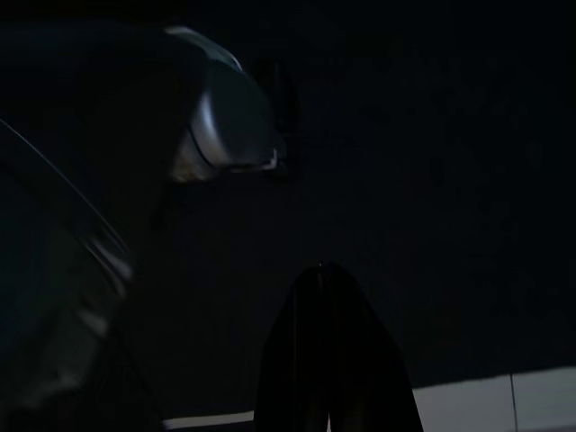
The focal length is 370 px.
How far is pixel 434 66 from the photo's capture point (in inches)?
21.13

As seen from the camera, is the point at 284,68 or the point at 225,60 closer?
the point at 225,60

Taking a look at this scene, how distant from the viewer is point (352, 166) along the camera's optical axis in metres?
0.586

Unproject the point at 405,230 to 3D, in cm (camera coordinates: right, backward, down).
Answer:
(19.7, -61.1, 3.4)

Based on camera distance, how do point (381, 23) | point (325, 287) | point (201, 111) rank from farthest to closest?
point (381, 23) → point (201, 111) → point (325, 287)

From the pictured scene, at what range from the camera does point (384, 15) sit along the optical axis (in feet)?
1.722

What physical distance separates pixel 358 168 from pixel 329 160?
0.048 metres

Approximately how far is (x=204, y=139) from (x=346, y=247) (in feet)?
1.386

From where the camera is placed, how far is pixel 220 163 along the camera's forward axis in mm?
267

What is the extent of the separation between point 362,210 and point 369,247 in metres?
0.066

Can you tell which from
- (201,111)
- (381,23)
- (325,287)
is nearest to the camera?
(325,287)

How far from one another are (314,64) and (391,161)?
0.191m

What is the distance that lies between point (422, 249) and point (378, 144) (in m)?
0.196

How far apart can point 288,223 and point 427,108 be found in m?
0.283

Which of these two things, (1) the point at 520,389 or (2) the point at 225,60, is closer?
(2) the point at 225,60

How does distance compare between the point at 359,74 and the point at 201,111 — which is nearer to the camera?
the point at 201,111

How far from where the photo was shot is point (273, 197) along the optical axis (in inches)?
23.72

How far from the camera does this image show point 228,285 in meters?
0.657

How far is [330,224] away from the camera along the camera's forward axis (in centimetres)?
61.4

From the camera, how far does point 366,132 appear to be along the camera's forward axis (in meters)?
0.570

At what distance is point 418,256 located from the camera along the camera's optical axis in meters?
0.621

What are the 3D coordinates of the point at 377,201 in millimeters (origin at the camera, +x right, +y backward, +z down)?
(148, -600, -15)

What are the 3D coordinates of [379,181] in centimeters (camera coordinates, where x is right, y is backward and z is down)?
(14.8, -59.0, -4.7)
